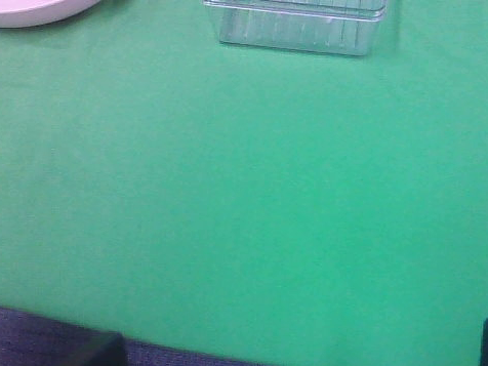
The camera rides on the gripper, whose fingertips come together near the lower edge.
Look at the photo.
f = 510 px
Prompt: Is the fingertip distance to the plate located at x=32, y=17 shorter than 30 centimetres? Yes or no?
Response: No

